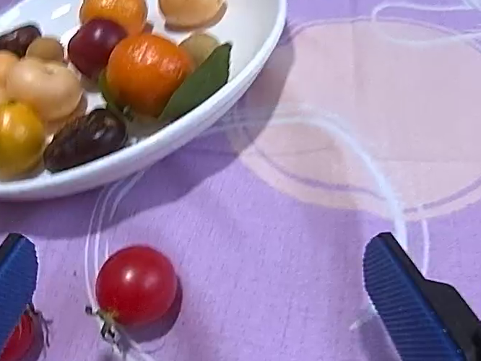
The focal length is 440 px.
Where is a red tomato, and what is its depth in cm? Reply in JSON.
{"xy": [135, 288], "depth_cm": 14.8}
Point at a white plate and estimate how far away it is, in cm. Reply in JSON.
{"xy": [51, 14], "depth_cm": 36.4}
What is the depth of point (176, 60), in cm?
21.1
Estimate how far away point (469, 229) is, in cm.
15.2
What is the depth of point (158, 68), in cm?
20.9
